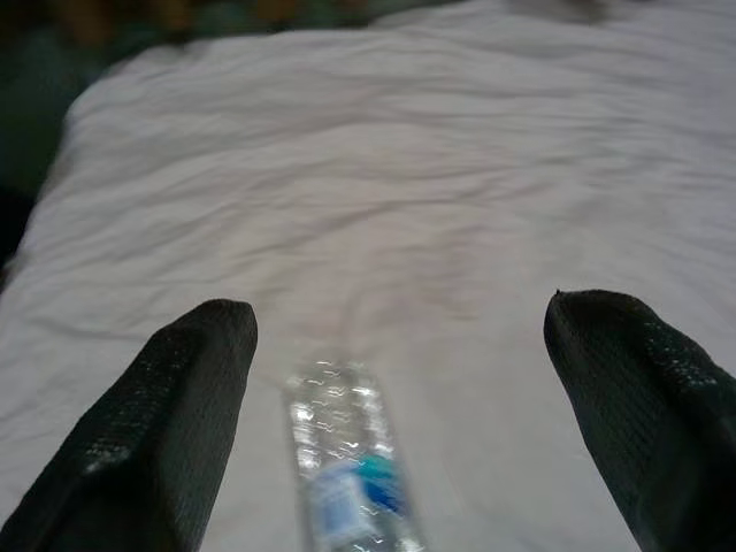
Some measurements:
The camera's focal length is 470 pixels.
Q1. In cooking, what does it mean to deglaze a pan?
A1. It means adding liquid to a hot pan to loosen and dissolve the browned bits stuck to the bottom.

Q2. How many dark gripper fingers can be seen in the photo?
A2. Two fingers

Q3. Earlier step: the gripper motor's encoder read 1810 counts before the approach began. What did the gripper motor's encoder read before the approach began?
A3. The encoder read 1810 counts.

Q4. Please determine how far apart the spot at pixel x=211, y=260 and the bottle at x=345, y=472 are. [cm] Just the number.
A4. 25.7

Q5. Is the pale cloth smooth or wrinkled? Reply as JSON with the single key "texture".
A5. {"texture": "wrinkled"}

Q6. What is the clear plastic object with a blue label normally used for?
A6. It is normally used for holding water or another drink.

